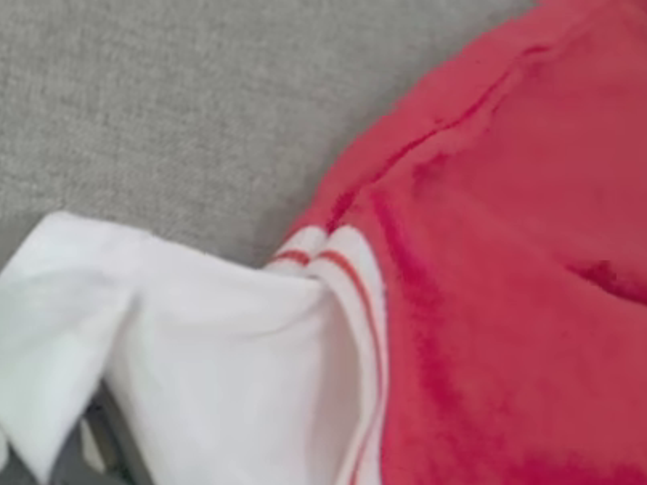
I want the one farther from the camera, point (400, 424) or point (569, 55).
Point (569, 55).
Checking: how far is point (357, 283) from point (240, 439)? Measure in centimetres.
4.0 centimeters.
Estimate the distance from the camera to point (240, 439). Measure in centimetres.
13.6 centimeters.
